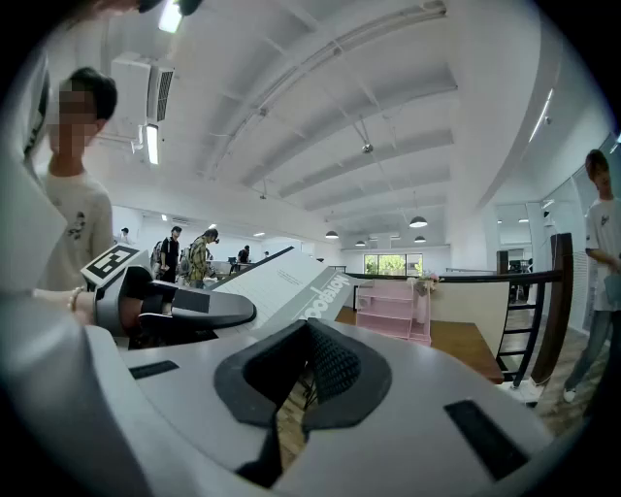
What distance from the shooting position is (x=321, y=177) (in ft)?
13.478

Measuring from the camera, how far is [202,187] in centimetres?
376.3

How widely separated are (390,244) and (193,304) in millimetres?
6841

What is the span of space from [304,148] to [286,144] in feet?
1.442

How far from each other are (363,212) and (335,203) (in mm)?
1211

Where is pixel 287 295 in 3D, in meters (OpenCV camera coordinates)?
(-0.025, 0.061, 0.171)

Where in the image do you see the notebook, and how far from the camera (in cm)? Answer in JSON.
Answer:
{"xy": [281, 287], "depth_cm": 17.8}

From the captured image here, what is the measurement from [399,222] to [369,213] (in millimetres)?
1561

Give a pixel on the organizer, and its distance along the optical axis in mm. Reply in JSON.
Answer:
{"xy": [393, 312], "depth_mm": 509}

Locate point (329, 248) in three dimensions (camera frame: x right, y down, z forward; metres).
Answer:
(0.934, 0.121, 6.517)

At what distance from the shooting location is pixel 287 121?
2.265 m

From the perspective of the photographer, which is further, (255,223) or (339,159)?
(255,223)

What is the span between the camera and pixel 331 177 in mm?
3937

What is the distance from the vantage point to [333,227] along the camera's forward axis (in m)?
6.700

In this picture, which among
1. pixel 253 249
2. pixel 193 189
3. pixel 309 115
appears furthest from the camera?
pixel 253 249

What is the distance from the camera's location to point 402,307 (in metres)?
0.492

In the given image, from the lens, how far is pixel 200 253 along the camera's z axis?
2.023m

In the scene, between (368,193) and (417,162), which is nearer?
(417,162)

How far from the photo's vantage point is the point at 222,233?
4.877 metres
